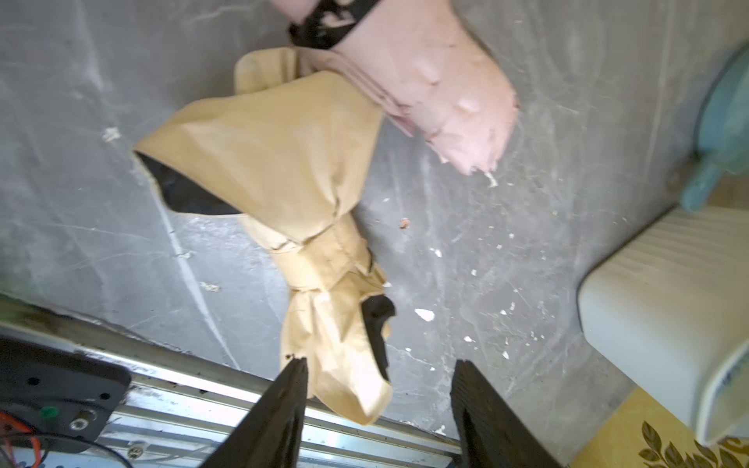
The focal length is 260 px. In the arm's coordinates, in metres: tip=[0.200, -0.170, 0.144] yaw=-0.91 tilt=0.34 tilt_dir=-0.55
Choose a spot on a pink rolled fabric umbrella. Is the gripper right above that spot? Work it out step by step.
Pink rolled fabric umbrella: pixel (429, 81)
Going straight down, the gripper lands at: (336, 269)
Offset right in the picture ≈ 0.062 m
Offset up in the picture ≈ 0.103 m
Picture right, in the arm's axes = (cos(yaw), sin(yaw)) = (cos(-0.91), sin(-0.91)) = (0.614, -0.790)
Picture up, in the arm's axes = (-sin(yaw), cos(yaw)) = (0.790, 0.614)
Move = offset right × picture right + offset up × picture up = 0.062 × (0.614, -0.790) + 0.103 × (0.790, 0.614) = (0.119, 0.014) m
New position = tip + move = (0.200, -0.170) + (0.119, 0.014) = (0.319, -0.156) m
Distance to move = √(0.119² + 0.014²) = 0.120 m
Lined up (within 0.02 m)? 0.120 ≥ 0.02, so no
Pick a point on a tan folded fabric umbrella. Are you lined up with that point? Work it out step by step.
Tan folded fabric umbrella: pixel (299, 194)
Going straight down, the gripper lands at: (336, 269)
Offset right in the picture ≈ -0.018 m
Offset up in the picture ≈ 0.048 m
Picture right, in the arm's axes = (cos(yaw), sin(yaw)) = (cos(-0.91), sin(-0.91)) = (0.614, -0.790)
Picture up, in the arm's axes = (-sin(yaw), cos(yaw)) = (0.790, 0.614)
Move = offset right × picture right + offset up × picture up = -0.018 × (0.614, -0.790) + 0.048 × (0.790, 0.614) = (0.027, 0.044) m
New position = tip + move = (0.200, -0.170) + (0.027, 0.044) = (0.227, -0.126) m
Distance to move = √(0.027² + 0.044²) = 0.052 m
Lined up (within 0.02 m)? 0.052 ≥ 0.02, so no
